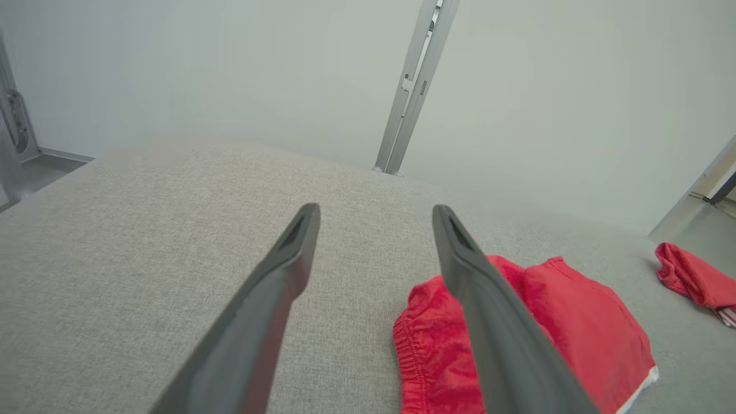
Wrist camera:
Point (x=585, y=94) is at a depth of 28.0 in.
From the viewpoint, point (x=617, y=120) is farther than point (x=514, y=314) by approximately 26.7 in.
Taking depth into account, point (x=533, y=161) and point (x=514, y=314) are 34.4 in apart.
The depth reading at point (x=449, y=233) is 3.4 in.
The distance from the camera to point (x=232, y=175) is 14.5 in.
